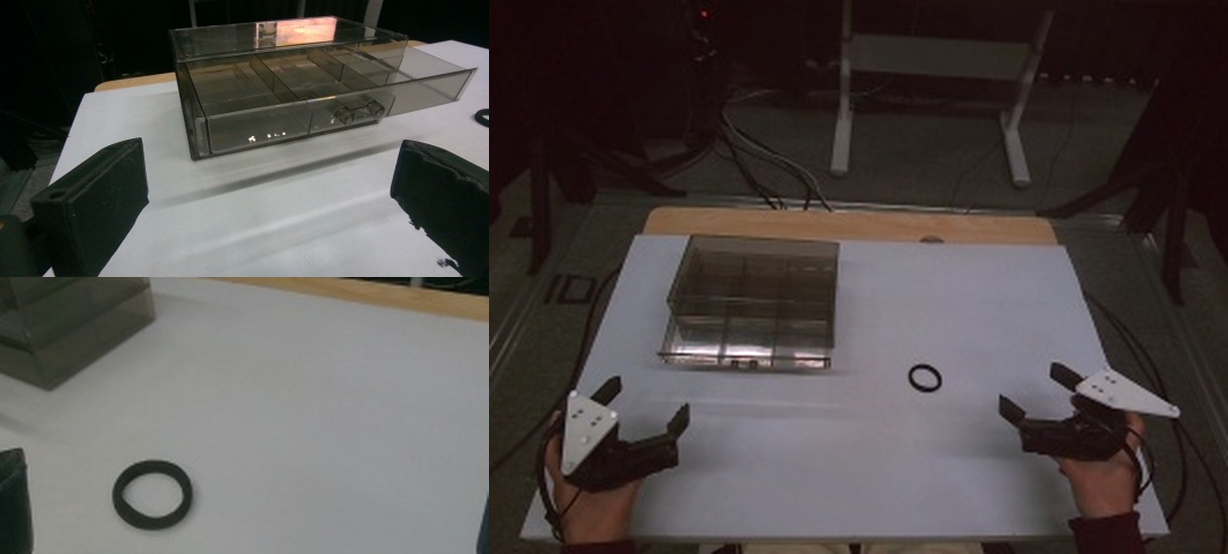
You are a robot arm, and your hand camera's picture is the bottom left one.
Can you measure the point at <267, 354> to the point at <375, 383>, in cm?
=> 8.9 centimeters
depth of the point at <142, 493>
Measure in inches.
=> 10.3 inches
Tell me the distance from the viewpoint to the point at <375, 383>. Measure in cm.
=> 33.9 centimeters
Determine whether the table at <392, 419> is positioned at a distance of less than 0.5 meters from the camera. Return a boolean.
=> true
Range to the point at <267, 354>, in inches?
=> 14.9 inches
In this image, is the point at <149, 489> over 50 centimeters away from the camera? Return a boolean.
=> false
